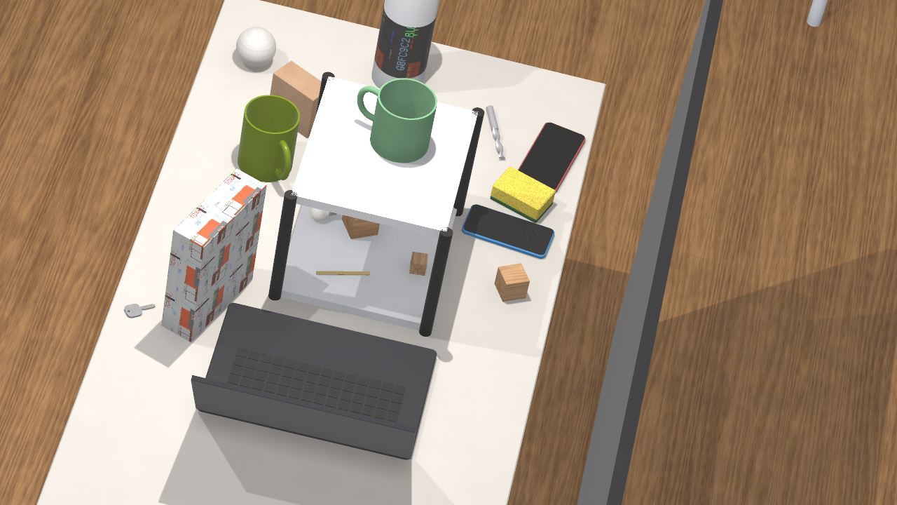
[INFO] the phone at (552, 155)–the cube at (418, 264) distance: 0.39m.
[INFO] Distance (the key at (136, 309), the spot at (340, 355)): 0.32m.
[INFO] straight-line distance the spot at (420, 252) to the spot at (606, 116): 1.32m.
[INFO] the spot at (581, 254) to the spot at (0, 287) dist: 1.09m.
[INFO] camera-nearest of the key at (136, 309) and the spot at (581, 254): The key at (136, 309).
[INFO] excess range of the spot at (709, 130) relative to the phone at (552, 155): 1.02m.
